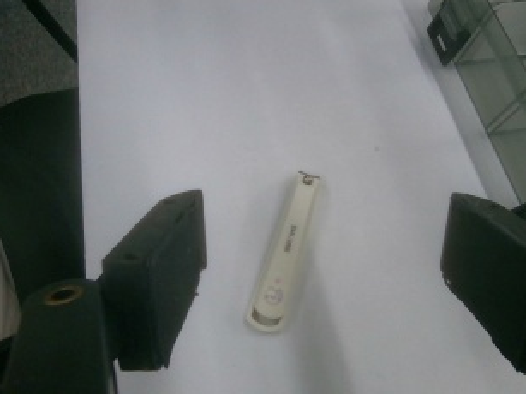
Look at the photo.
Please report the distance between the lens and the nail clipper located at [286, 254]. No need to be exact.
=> It's roughly 0.16 meters from the lens.
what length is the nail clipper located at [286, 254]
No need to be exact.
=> Roughly 0.07 meters at its longest.
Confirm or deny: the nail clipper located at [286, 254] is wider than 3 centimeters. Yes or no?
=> no
